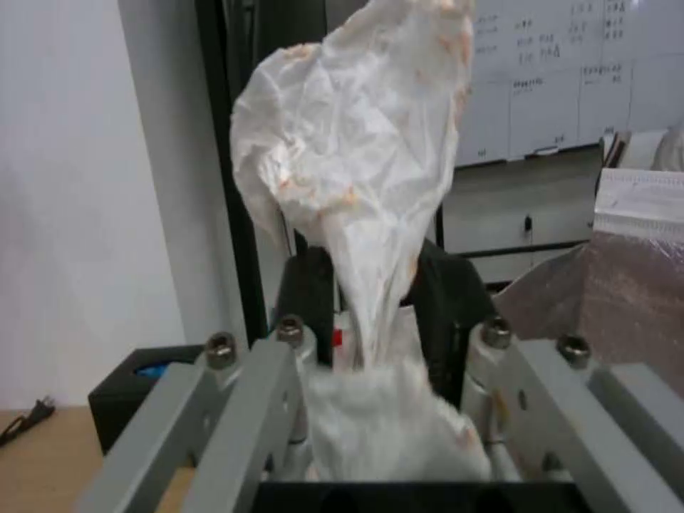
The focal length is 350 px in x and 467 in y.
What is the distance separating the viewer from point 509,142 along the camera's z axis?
8.376 ft

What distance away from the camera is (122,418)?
21.66 inches

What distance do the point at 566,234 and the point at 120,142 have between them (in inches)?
126.80

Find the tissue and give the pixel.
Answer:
[355, 164]

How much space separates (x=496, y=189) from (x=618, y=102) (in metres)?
0.94

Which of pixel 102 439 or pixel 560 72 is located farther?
pixel 560 72

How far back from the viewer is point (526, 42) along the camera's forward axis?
2354 millimetres

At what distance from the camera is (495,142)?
2.55 m

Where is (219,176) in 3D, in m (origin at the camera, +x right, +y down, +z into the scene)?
(-0.289, -0.142, 0.809)

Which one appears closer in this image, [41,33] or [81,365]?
[41,33]

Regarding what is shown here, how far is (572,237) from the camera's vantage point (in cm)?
285.6

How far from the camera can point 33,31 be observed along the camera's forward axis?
0.56m

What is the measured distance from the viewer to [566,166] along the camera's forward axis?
8.985 ft

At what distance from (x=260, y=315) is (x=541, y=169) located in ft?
8.97

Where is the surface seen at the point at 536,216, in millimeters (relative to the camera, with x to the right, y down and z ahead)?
(1612, -251, 2852)

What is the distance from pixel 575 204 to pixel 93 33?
324.0 centimetres

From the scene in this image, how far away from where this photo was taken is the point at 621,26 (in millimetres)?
2366

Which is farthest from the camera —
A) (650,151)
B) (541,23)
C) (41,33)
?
(541,23)
